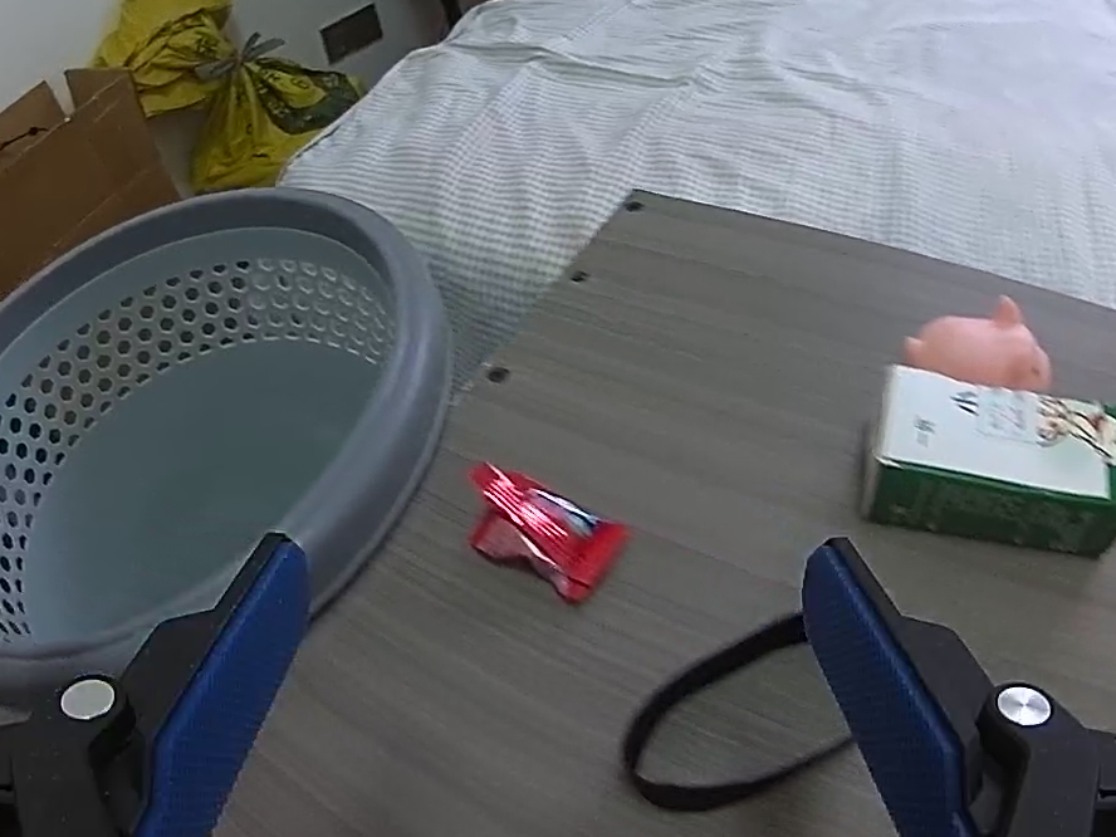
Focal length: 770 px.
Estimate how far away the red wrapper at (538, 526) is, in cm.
22.1
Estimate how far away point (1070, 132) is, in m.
0.476
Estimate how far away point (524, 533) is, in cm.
21.1
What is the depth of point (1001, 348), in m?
0.206
